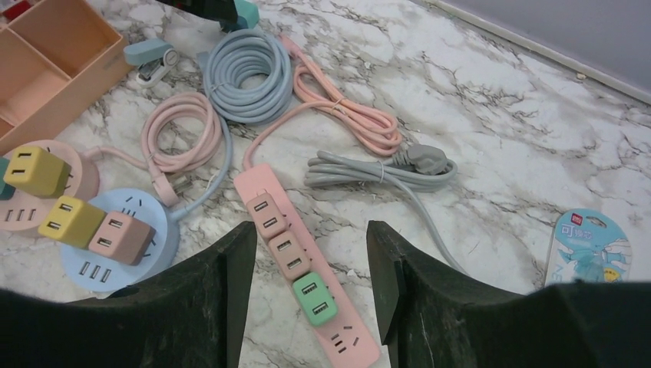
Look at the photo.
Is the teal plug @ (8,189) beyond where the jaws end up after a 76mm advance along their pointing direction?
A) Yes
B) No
A
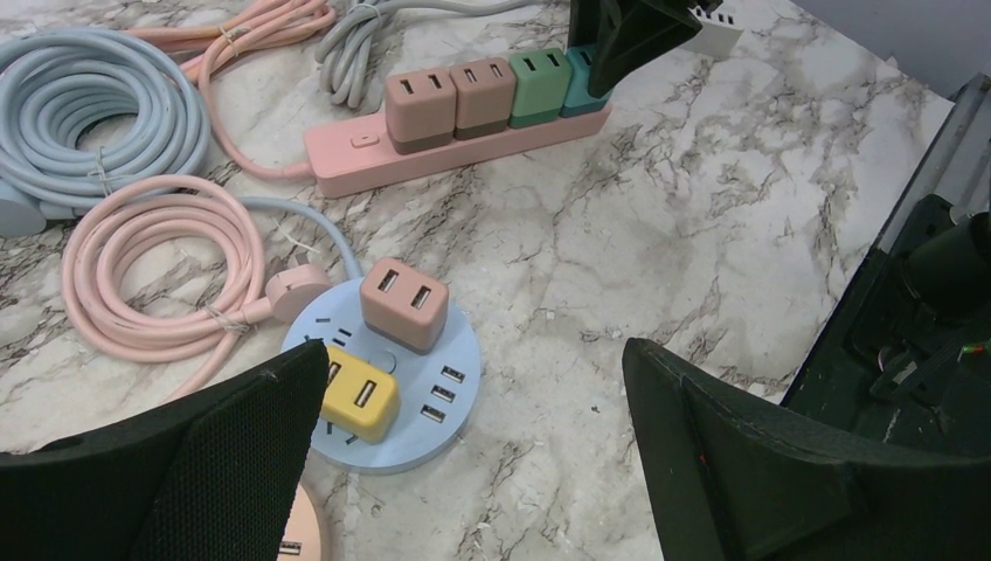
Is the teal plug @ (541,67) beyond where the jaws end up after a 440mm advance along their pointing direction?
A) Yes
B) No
B
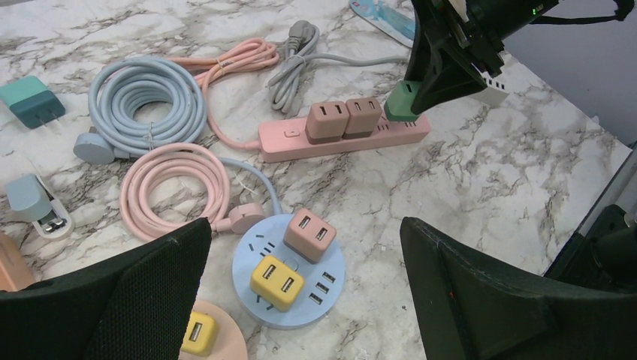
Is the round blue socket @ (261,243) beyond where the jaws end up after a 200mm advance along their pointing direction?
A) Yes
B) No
B
